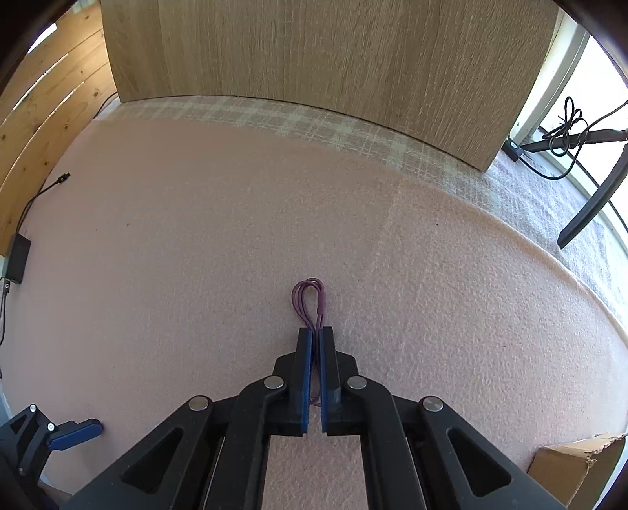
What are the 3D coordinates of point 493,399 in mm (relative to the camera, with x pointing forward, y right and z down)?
(106, 113, 81)

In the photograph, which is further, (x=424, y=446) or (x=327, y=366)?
(x=327, y=366)

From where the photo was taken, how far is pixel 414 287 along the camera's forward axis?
0.130 m

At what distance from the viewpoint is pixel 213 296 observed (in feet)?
0.426

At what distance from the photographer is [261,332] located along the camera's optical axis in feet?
0.405

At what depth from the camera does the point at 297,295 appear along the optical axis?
0.425 feet

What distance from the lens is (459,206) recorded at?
0.488 feet

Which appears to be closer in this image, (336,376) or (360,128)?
(336,376)

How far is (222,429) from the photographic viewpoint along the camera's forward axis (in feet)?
0.202

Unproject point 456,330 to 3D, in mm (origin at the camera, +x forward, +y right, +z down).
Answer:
(122, 83, 34)

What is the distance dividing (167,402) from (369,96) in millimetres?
263

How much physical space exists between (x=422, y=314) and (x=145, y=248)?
0.609 feet

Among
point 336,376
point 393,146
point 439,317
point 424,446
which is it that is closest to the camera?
point 424,446

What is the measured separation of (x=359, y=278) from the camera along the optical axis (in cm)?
13.2

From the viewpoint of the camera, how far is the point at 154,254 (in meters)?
0.139

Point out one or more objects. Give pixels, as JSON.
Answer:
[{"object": "coiled purple cord", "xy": [309, 301]}, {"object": "small black box", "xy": [17, 256]}, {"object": "plug", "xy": [58, 181]}, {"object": "wooden panel", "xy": [315, 58]}]

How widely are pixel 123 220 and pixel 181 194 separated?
6.1 centimetres
